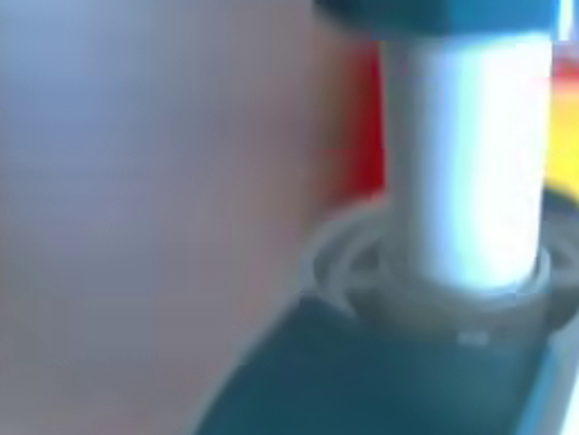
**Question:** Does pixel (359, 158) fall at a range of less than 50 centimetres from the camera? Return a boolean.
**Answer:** true

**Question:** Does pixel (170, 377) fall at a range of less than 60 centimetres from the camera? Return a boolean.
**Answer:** true

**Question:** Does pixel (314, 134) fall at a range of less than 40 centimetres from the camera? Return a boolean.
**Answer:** true

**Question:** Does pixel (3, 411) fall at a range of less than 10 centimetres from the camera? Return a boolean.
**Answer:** false

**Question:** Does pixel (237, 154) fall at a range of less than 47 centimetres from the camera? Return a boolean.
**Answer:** true

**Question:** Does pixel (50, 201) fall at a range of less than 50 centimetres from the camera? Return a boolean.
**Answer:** true

